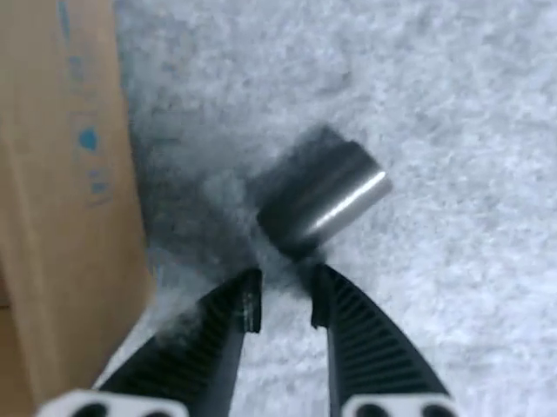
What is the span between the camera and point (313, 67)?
4.38 inches

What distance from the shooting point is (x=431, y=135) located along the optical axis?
116mm

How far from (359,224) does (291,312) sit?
1.42 inches

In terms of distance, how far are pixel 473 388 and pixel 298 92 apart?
115 millimetres

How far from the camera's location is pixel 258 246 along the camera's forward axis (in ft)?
0.400

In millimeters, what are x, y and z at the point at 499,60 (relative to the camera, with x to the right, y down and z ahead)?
(60, -42, 112)

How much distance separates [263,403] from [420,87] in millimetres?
114

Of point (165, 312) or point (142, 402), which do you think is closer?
point (142, 402)

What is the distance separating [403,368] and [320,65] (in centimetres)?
8.1

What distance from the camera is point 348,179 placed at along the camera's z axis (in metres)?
0.111

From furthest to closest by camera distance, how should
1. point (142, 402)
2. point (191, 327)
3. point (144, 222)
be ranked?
1. point (144, 222)
2. point (191, 327)
3. point (142, 402)

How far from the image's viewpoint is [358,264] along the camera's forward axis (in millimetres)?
124

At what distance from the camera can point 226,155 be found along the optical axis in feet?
0.380

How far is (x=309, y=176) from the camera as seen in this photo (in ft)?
0.377

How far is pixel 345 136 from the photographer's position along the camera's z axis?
115mm

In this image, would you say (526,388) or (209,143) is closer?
(209,143)

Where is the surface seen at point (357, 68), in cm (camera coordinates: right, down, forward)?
(1.9, -4.0, 11.1)

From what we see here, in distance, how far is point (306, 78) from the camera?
112 mm

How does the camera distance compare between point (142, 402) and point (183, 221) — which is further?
point (183, 221)

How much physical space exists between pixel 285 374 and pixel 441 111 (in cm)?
9.8

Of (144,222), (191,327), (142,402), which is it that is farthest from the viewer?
(144,222)

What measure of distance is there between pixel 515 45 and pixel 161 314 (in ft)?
0.434

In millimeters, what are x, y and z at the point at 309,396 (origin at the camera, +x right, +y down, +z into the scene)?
(7, 64, 134)
